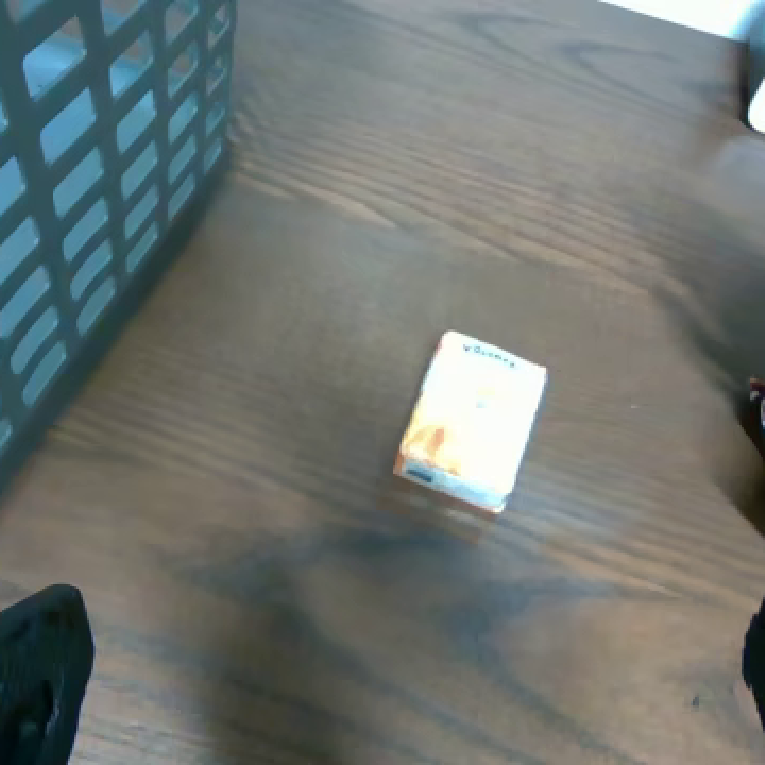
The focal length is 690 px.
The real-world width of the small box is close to 2.1 inches.
